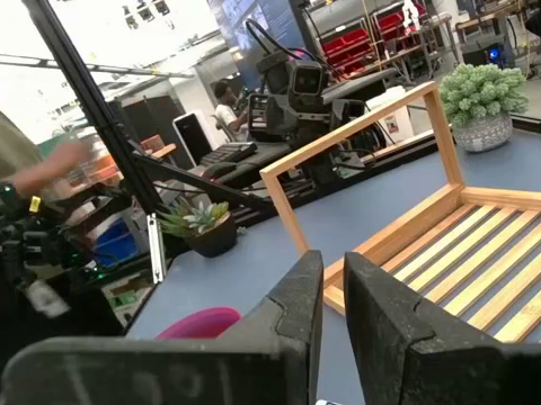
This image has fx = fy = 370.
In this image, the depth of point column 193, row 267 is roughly 72.2 cm.
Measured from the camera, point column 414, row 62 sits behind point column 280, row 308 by 403.8 cm.
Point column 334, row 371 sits 30.1 cm from the camera.
